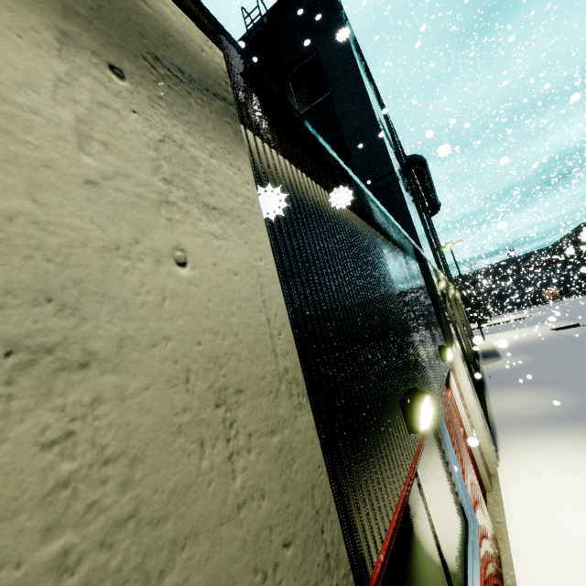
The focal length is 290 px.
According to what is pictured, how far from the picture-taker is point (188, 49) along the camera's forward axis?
41.1 inches

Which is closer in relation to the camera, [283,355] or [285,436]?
[285,436]

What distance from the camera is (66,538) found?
1.31ft

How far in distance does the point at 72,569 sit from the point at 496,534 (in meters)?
6.72

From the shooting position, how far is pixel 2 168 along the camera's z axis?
469 mm

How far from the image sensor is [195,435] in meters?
0.61

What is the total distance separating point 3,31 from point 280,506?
1152 mm

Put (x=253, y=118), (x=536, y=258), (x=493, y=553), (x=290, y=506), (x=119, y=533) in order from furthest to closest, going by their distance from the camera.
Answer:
(x=536, y=258), (x=493, y=553), (x=253, y=118), (x=290, y=506), (x=119, y=533)

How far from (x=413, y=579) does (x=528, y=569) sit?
3.45 metres

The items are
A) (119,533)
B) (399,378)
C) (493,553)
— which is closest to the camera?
(119,533)

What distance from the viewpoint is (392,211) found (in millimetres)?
7777

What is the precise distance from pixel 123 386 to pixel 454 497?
4.58 meters

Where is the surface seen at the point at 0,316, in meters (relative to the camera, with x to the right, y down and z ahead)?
(-0.41, 0.03, 0.41)

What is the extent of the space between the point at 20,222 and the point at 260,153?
4.95ft

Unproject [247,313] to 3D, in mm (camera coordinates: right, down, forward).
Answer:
(-134, 61, 868)

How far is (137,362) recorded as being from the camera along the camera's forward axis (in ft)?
1.82

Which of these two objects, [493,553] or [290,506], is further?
[493,553]

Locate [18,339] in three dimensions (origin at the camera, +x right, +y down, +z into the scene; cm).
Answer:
(-39, 7, 42)

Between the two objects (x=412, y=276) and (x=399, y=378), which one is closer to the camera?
(x=399, y=378)

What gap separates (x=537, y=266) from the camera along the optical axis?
63312 millimetres

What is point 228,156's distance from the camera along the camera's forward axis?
105 cm

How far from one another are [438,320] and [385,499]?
618 centimetres

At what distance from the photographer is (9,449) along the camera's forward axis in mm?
381
